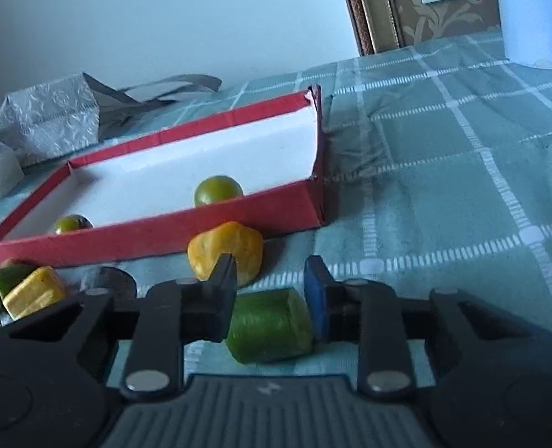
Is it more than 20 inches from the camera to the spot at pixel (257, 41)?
yes
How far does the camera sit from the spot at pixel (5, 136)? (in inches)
The camera is 22.8 inches from the spot at pixel (5, 136).
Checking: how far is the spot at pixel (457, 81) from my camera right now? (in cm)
Close to 39.2 centimeters.
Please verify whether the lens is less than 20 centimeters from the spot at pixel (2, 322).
no
